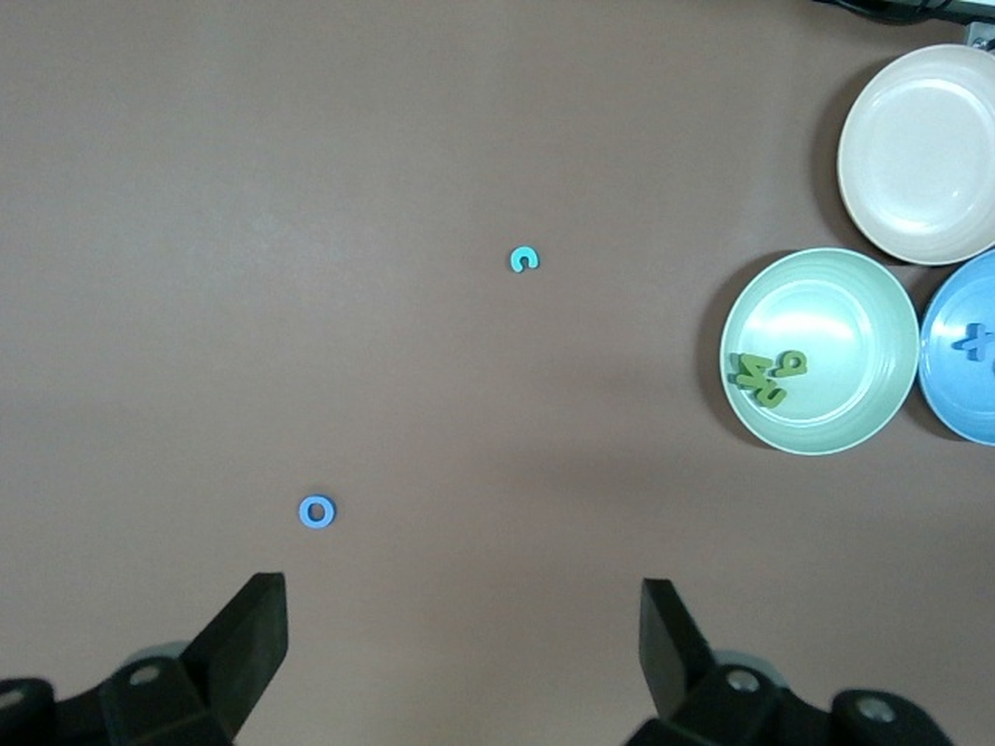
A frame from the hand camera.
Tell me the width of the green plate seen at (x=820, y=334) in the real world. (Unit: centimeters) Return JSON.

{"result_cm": 19.0}

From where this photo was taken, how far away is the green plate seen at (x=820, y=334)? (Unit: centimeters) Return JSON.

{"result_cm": 58.9}

